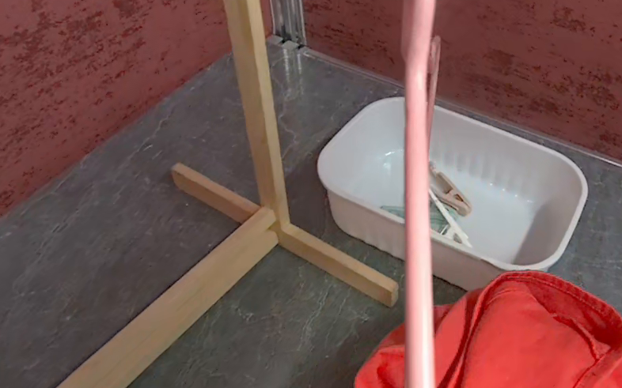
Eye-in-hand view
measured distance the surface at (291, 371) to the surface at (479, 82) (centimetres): 47.7
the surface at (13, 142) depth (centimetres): 59.9
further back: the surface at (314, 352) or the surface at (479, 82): surface at (479, 82)
